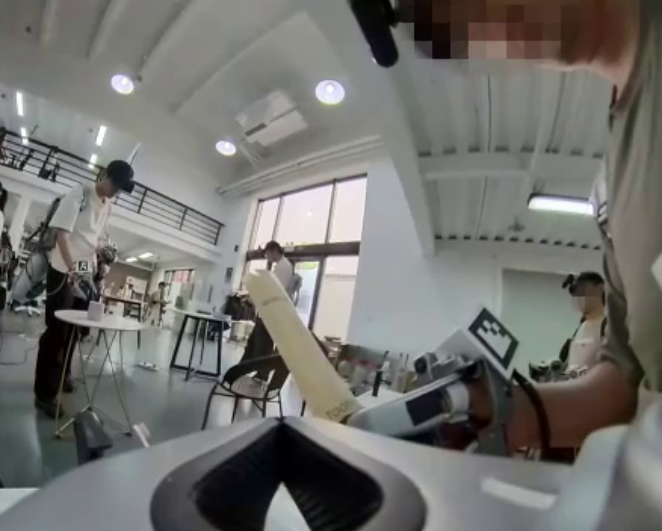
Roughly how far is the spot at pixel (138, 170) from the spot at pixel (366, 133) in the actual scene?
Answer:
approx. 5.40 m
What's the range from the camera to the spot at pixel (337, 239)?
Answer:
approx. 5.01 m
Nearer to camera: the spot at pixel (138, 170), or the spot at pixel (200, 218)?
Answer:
the spot at pixel (138, 170)
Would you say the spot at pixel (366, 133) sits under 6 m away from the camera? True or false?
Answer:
true
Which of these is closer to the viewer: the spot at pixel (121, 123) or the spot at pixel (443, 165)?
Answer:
the spot at pixel (443, 165)
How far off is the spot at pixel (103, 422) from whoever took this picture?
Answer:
approx. 0.68 m
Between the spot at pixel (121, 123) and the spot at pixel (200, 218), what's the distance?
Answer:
approx. 3.35 m
